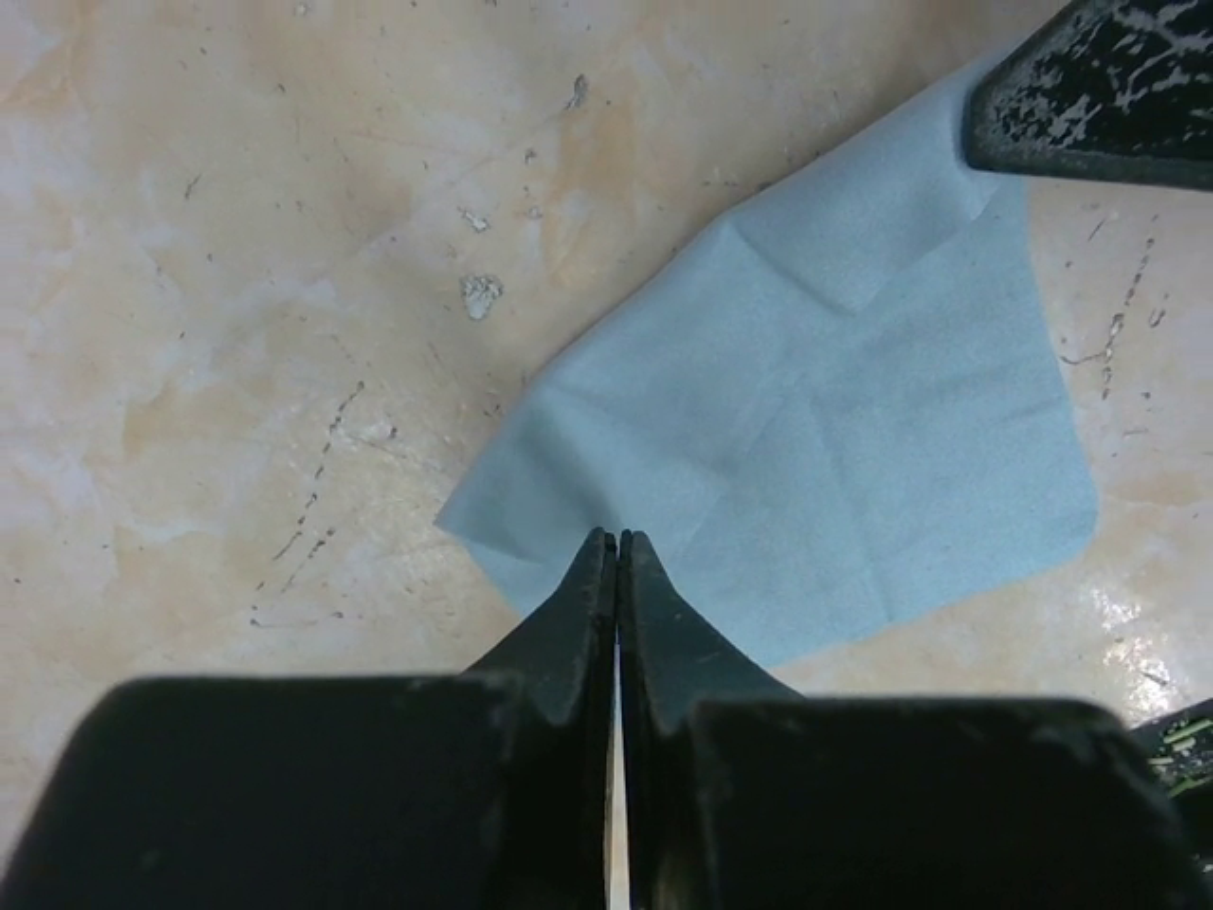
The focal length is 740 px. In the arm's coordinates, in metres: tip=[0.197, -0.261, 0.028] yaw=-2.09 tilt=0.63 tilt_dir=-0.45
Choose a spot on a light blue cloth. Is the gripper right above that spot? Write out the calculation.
Light blue cloth: at (823, 408)
Where the gripper would land: (625, 523)
Offset right in the image ≈ 0.042 m
Offset up in the image ≈ 0.026 m
Image right, in the arm's axes = (cos(yaw), sin(yaw)) = (cos(-2.09), sin(-2.09)) = (-0.496, -0.868)
Image up, in the arm's axes = (-sin(yaw), cos(yaw)) = (0.868, -0.496)
Move = offset right · image right + offset up · image up = 0.042 · (-0.496, -0.868) + 0.026 · (0.868, -0.496) = (0.002, -0.049) m
Goal = tip + move = (0.197, -0.261) + (0.002, -0.049) = (0.199, -0.310) m
Distance to move = √(0.002² + (-0.049)²) = 0.049 m
Lined up (within 0.02 m)? 0.049 ≥ 0.02, so no
